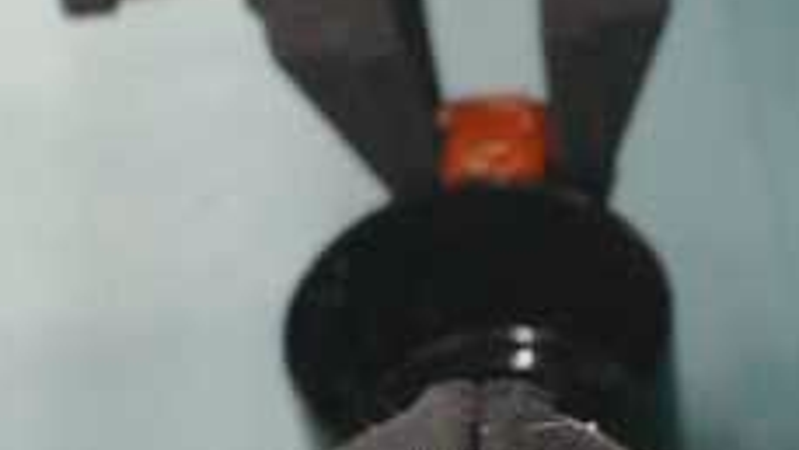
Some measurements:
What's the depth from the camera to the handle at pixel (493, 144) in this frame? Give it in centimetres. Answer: About 43cm.
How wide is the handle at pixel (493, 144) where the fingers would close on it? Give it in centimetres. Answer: About 2cm.
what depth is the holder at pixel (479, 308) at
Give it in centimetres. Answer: About 43cm.
